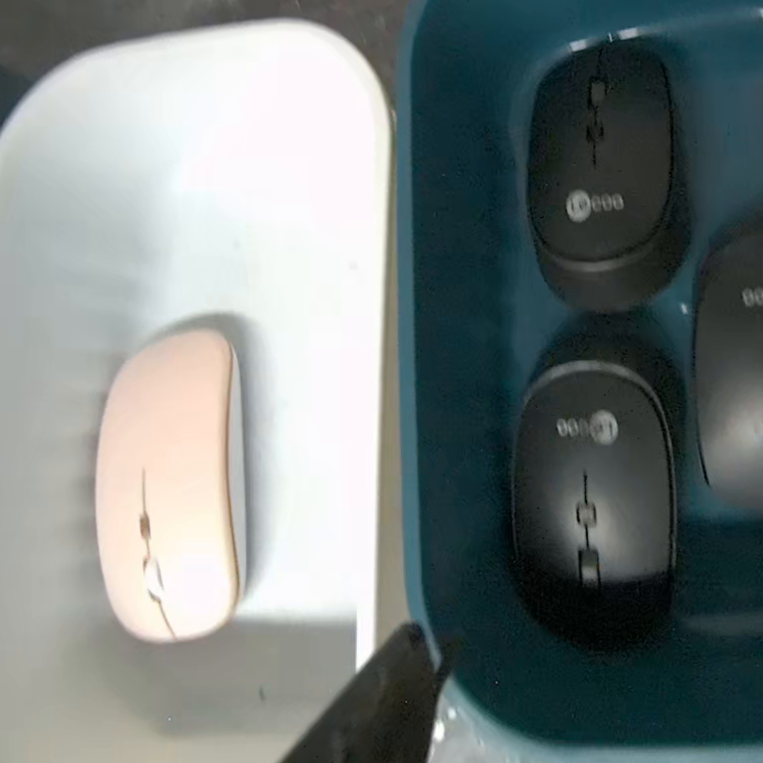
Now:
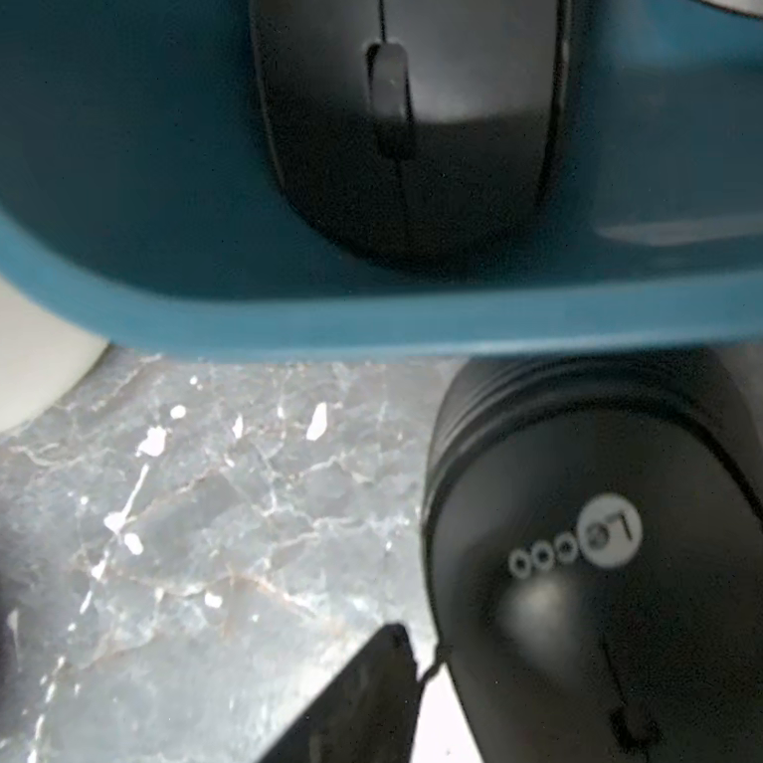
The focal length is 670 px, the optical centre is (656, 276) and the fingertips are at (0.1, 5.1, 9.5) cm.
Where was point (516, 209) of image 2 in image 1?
[652, 623]
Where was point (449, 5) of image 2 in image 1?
[619, 531]
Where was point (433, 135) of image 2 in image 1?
[610, 590]
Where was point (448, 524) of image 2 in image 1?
out of view
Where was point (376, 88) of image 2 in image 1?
[583, 569]
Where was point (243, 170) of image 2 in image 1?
[512, 608]
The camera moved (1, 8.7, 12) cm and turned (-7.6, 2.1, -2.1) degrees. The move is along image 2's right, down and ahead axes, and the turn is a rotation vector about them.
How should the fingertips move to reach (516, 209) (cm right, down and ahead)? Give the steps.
In image 1: (652, 623)
Lens distortion: small, but non-square pixels can throw off triangulation
Depth ~ 11.4 cm
Right of the camera = (x - centre x) * depth / focal length = (516 - 656) * 11.4 / 670 = -2.4 cm
Down from the camera = (y - centre y) * depth / focal length = (209 - 276) * 11.4 / 670 = -1.1 cm
From the fingertips = (right, down, depth) - fingertips = (-2.4, -1.1, 11.4) - (0.1, 5.1, 9.5) = (-2.5, -6.2, 1.9) cm
Between the fingers? no
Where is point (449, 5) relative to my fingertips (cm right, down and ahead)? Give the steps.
In image 1: (619, 531)
Lens distortion: small, but non-square pixels can throw off triangulation
Depth ~ 10.6 cm
Right of the camera ~ -3.3 cm
Down from the camera ~ -4.0 cm
From the fingertips = (right, down, depth) - fingertips = (-3.3, -4.0, 10.6) - (0.1, 5.1, 9.5) = (-3.4, -9.1, 1.1) cm
Between the fingers? no
